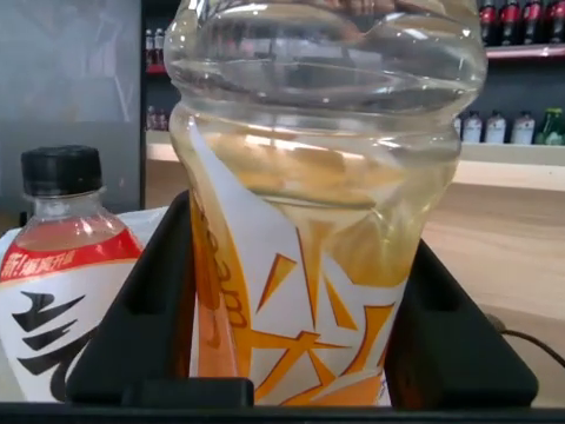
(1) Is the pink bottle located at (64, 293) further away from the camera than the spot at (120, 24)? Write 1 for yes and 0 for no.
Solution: 0
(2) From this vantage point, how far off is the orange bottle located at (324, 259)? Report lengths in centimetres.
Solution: Approximately 8.1 centimetres.
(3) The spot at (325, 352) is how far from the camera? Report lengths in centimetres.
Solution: Approximately 8.8 centimetres.
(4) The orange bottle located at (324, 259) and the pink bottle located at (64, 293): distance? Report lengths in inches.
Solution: Approximately 4.4 inches.
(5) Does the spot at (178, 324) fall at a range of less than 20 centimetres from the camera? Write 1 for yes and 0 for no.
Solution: 1
